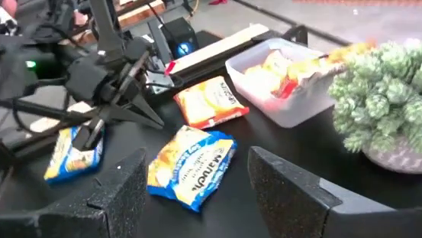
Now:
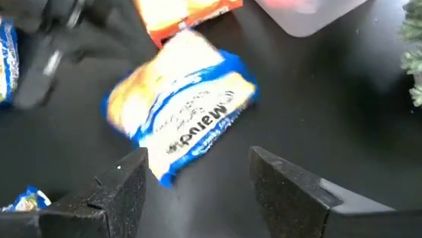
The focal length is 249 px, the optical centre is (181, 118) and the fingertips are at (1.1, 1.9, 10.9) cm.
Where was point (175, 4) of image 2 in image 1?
[208, 110]
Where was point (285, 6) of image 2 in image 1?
[273, 107]
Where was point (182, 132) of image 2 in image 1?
[198, 176]
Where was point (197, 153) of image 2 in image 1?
[210, 188]
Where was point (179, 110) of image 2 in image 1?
[193, 164]
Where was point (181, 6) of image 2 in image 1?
[211, 110]
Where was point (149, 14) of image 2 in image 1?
[191, 114]
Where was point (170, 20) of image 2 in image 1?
[203, 117]
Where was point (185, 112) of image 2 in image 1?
[197, 164]
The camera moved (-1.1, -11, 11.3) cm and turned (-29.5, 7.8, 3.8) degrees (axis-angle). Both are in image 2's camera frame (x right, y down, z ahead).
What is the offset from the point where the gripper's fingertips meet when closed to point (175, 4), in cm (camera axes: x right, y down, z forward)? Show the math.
Same point in image 1: (208, 110)
Lens distortion: small
Without the rotation = (208, 110) rotated by (29.5, -7.8, -3.8) degrees = (169, -34)
Parallax in y = -34 - 4 = -38 px
Pixels from centre = -34 - 118 = -152 px
Depth = (focal length · move down - pixels from centre · move ahead) / parallax = (249 · (-11) - (-152) · 11.3) / (-38) = (-2739 - (-1717.6)) / (-38) = -1021.4 / (-38) = 26.9 cm
Right of the camera = (x - centre x) · depth / focal length = (175 - 181) · 26.9 / 249 = -0.6 cm
Down from the camera = (y - centre y) · depth / focal length = (4 - 118) · 26.9 / 249 = -12.3 cm
Offset = (right, down, depth) - fingertips = (-0.6, -12.3, 26.9) - (1.1, 1.9, 10.9) = (-1.7, -14.2, 16.0) cm
Between the fingers? no
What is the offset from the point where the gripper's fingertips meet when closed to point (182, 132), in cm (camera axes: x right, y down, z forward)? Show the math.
Same point in image 1: (198, 176)
Lens distortion: small
Without the rotation = (198, 176) rotated by (29.5, -7.8, -3.8) degrees = (163, 45)
Parallax in y = 45 - 132 = -87 px
Pixels from centre = 45 - 118 = -73 px
Depth = (focal length · move down - pixels from centre · move ahead) / parallax = (249 · (-11) - (-73) · 11.3) / (-87) = (-2739 - (-824.9)) / (-87) = -1914.1 / (-87) = 22.0 cm
Right of the camera = (x - centre x) · depth / focal length = (182 - 181) · 22.0 / 249 = 0.1 cm
Down from the camera = (y - centre y) · depth / focal length = (132 - 118) · 22.0 / 249 = 1.2 cm
Offset = (right, down, depth) - fingertips = (0.1, 1.2, 22.0) - (1.1, 1.9, 10.9) = (-1.0, -0.7, 11.1) cm
Between the fingers? no
